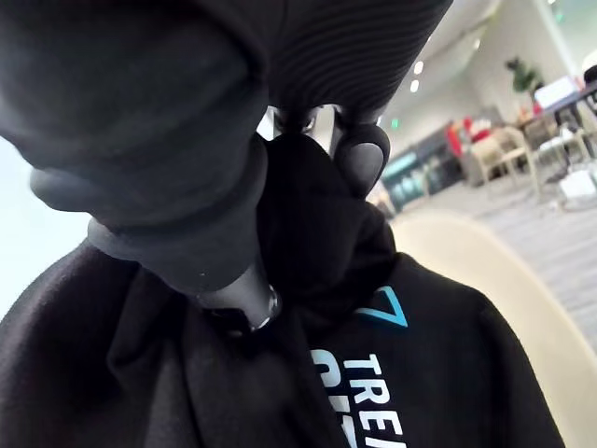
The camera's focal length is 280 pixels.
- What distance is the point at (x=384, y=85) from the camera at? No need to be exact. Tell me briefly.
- Close to 87 millimetres.
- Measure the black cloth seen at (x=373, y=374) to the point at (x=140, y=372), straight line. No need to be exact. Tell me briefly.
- Best guess: 98 millimetres.
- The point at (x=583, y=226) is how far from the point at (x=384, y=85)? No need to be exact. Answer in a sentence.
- That's roughly 2395 millimetres.
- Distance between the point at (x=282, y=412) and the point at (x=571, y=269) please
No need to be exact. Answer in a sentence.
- It comes to 1845 millimetres.
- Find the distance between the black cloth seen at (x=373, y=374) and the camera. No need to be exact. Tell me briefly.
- About 130 millimetres from the camera.
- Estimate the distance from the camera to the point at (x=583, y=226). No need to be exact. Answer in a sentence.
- The point at (x=583, y=226) sits about 1694 millimetres away.
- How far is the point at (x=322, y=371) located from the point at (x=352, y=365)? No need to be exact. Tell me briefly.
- About 15 millimetres, straight-line.
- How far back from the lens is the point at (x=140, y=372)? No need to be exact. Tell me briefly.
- About 102 millimetres from the camera.
